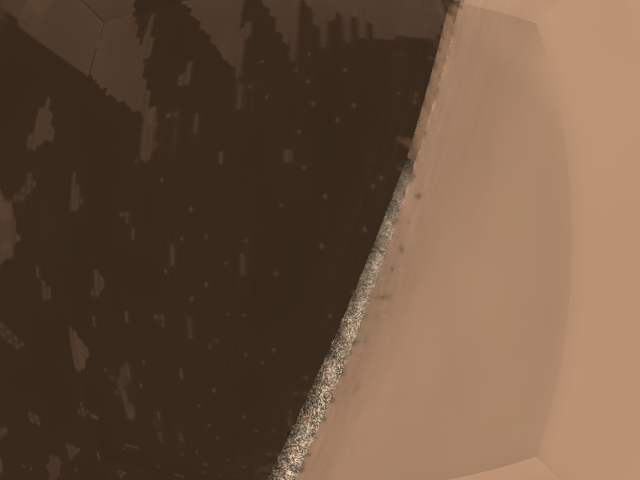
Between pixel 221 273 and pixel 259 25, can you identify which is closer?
pixel 259 25

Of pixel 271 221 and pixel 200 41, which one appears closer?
pixel 200 41

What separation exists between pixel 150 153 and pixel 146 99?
0.062 feet

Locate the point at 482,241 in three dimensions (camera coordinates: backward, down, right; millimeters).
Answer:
(-124, 1, 69)

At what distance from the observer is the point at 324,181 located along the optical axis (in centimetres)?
33.3

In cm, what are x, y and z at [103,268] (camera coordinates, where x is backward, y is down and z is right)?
(-8.9, 0.9, -7.2)

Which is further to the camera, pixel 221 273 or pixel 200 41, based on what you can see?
pixel 221 273

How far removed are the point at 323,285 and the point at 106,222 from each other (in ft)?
1.741

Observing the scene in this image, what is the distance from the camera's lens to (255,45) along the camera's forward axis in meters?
0.124

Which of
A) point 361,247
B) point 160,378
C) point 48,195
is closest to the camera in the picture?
point 48,195

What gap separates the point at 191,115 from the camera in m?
0.106

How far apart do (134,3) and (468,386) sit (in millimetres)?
146

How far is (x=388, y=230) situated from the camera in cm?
280.2

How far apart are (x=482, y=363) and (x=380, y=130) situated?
60.4cm

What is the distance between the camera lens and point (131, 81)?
7.4cm

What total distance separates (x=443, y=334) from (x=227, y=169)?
0.126 m

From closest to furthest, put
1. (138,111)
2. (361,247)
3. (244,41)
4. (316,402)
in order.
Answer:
(138,111) → (244,41) → (361,247) → (316,402)

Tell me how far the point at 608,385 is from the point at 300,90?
0.205m

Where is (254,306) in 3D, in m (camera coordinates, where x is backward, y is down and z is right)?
(-0.255, 0.055, -0.054)

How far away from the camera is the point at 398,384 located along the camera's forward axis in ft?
0.587

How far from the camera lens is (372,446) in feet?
0.541

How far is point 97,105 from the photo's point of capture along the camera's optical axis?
0.066 meters

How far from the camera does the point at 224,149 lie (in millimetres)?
137
